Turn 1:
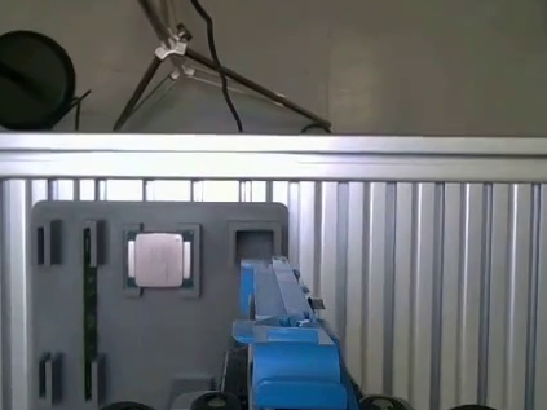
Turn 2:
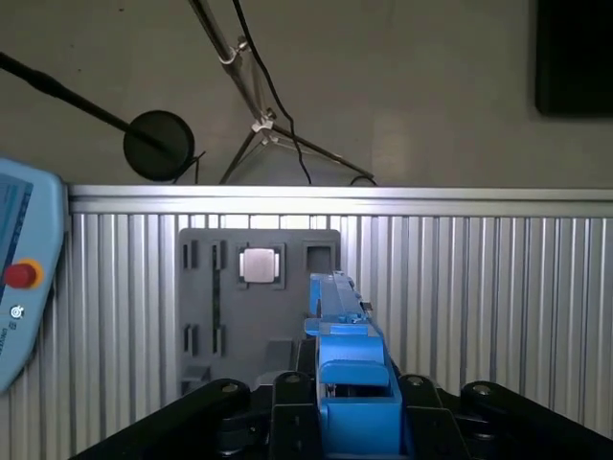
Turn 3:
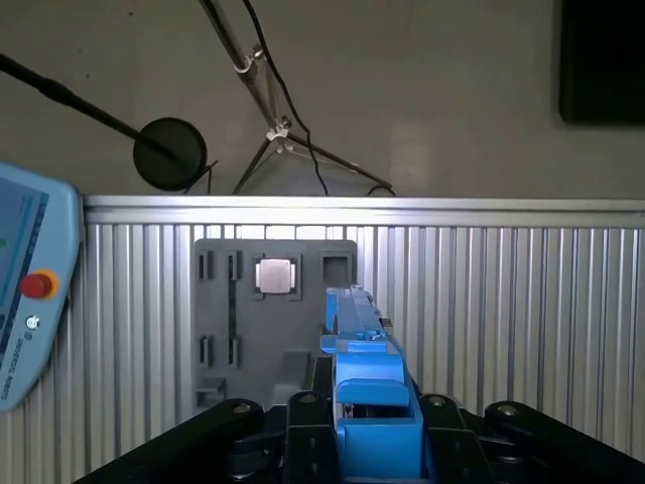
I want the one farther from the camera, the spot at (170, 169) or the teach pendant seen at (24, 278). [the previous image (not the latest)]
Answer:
the spot at (170, 169)
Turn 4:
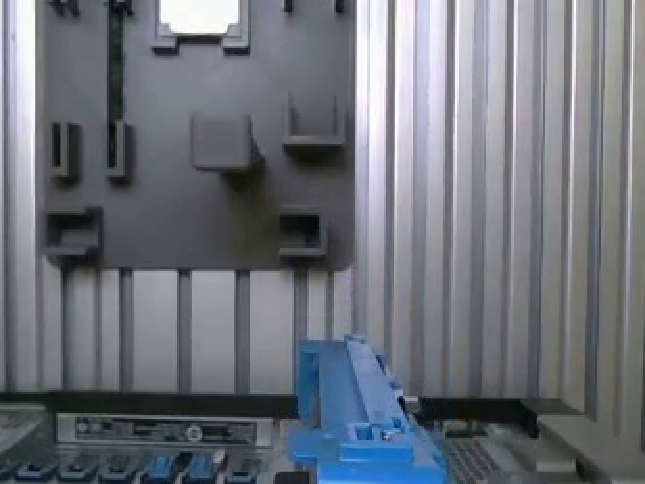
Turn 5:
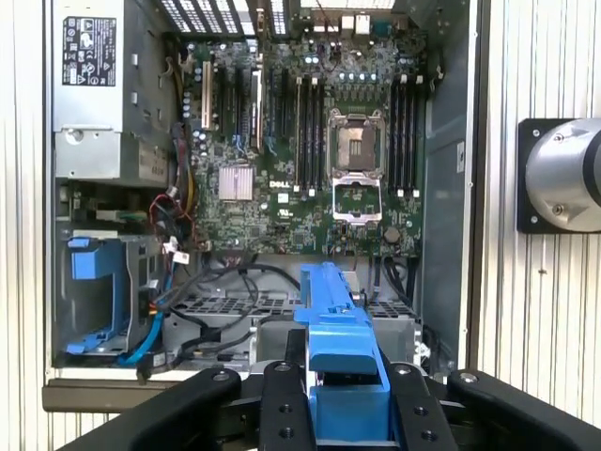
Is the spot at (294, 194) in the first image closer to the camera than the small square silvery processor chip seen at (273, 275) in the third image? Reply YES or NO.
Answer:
YES
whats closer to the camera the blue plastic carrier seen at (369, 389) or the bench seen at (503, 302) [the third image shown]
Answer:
the blue plastic carrier
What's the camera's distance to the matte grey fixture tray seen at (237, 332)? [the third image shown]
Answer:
about 50.5 cm
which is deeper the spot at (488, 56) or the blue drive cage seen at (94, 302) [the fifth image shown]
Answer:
the blue drive cage seen at (94, 302)
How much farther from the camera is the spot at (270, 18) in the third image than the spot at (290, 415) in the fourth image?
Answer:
82.3 cm
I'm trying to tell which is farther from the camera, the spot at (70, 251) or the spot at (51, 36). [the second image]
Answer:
the spot at (51, 36)
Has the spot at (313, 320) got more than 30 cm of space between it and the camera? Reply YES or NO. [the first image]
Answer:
NO
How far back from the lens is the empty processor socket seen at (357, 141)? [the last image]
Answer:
about 49.7 cm
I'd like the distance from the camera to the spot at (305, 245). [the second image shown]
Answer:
about 47.2 cm
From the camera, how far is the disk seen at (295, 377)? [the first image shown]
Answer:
about 11.5 cm
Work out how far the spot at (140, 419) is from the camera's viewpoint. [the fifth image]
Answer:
about 8.8 cm
